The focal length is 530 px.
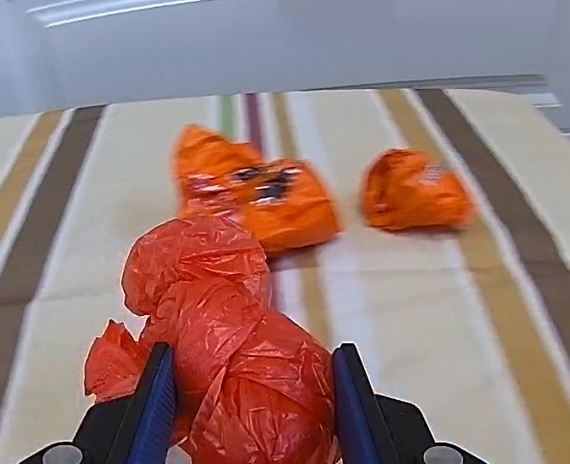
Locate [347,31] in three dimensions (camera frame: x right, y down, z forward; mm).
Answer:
(68, -212, 529)

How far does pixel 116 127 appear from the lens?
0.391 metres

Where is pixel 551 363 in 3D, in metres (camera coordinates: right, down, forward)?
(0.123, 0.060, 0.215)

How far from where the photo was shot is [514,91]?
630 mm

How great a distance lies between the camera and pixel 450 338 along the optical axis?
0.756ft

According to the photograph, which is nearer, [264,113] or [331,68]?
[264,113]

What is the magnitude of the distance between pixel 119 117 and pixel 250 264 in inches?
12.20

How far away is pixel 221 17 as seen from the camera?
490 millimetres

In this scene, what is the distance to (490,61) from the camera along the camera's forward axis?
59.3 centimetres

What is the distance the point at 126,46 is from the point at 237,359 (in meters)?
0.460

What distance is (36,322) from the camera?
0.792ft

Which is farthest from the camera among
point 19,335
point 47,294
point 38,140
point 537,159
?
point 38,140

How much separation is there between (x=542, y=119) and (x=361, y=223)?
21.4 centimetres

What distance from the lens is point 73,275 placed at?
268mm

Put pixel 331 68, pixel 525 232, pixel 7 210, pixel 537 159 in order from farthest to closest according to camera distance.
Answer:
pixel 331 68
pixel 537 159
pixel 7 210
pixel 525 232

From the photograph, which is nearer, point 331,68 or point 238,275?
point 238,275

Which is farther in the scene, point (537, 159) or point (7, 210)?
point (537, 159)

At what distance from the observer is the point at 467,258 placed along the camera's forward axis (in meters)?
0.270

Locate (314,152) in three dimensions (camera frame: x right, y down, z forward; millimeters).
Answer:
(20, -53, 352)

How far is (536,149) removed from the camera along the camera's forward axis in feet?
1.167

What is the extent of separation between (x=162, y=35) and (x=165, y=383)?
18.07 inches

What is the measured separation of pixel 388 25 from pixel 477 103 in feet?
0.573
